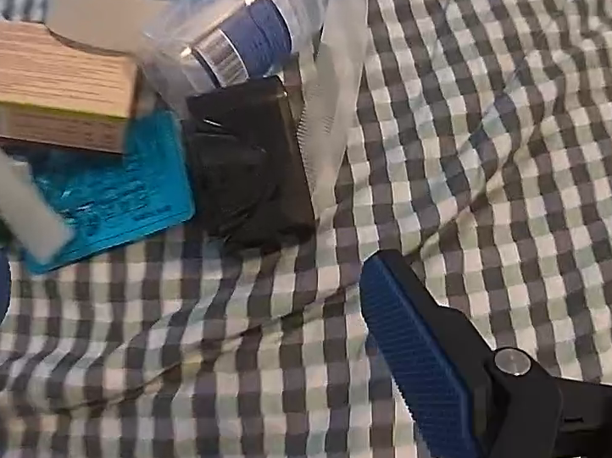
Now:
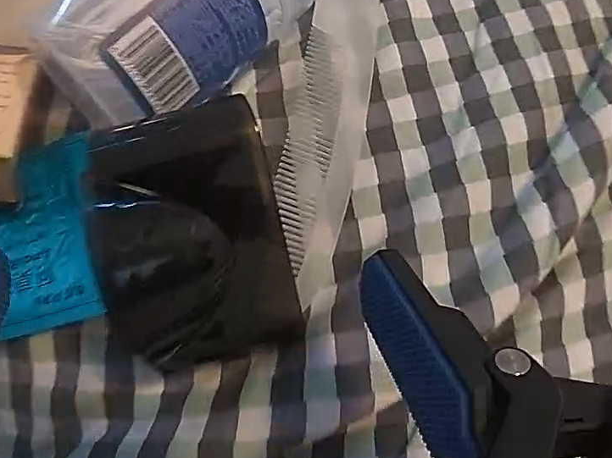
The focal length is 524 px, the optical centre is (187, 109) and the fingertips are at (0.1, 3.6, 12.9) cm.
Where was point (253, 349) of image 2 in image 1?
[282, 240]
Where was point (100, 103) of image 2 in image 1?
[190, 80]
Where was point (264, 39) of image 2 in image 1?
[290, 49]
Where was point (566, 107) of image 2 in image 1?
[496, 92]
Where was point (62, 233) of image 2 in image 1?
[152, 174]
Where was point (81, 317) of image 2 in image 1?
[168, 226]
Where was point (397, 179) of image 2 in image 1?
[377, 139]
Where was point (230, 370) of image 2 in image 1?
[267, 260]
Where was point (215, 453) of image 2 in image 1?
[259, 304]
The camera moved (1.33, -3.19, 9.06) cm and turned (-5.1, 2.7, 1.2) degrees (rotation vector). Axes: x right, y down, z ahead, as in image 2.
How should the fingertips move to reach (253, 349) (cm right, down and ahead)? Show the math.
In image 1: (282, 240)
Lens distortion: too large to triangulate
Estimated depth: about 14.4 cm
Right of the camera: about 2.0 cm
Down from the camera: about 7.2 cm
From the fingertips = (right, down, depth) - fingertips = (2.0, 7.2, 14.4) - (0.1, 3.6, 12.9) = (1.9, 3.6, 1.5) cm
Between the fingers? no
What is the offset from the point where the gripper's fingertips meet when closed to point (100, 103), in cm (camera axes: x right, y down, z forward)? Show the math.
In image 1: (190, 80)
Lens distortion: small
With the camera's turn undone = (190, 80) rotated by (5.1, -2.7, -1.2) degrees = (164, 33)
Parallax in y = 33 - 103 = -70 px
Pixels from centre = 33 - 109 = -76 px
Depth = (focal length * move down - pixels from centre * move ahead) / parallax = (524 * (-3.19) - (-76) * 9.06) / (-70) = (-1671.56 - (-688.56)) / (-70) = -983 / (-70) = 14.0 cm
Right of the camera = (x - centre x) * depth / focal length = (100 - 187) * 14.0 / 524 = -2.3 cm
Down from the camera = (y - centre y) * depth / focal length = (103 - 109) * 14.0 / 524 = -0.2 cm
From the fingertips = (right, down, depth) - fingertips = (-2.3, -0.2, 14.0) - (0.1, 3.6, 12.9) = (-2.4, -3.8, 1.1) cm
Between the fingers? no
